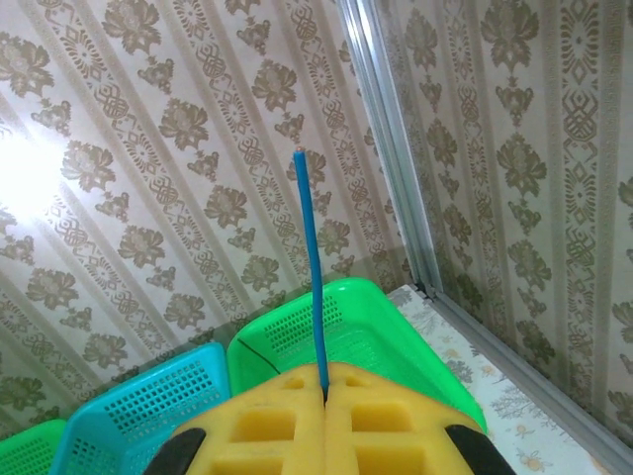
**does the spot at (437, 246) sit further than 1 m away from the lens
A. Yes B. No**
B

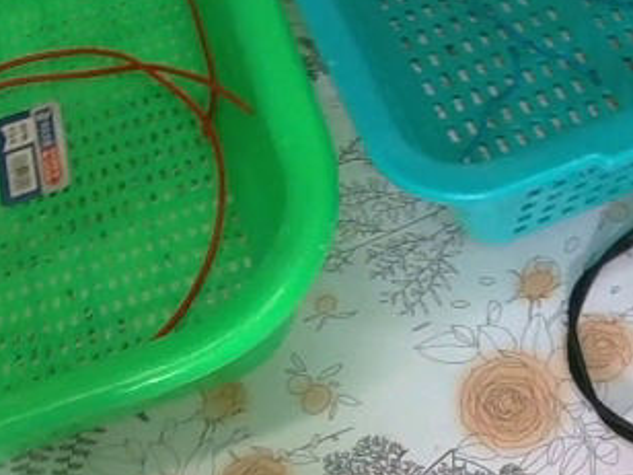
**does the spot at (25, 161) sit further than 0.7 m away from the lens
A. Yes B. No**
B

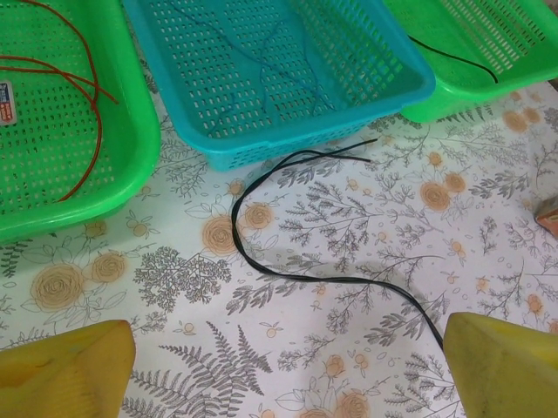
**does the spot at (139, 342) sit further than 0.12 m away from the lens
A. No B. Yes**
B

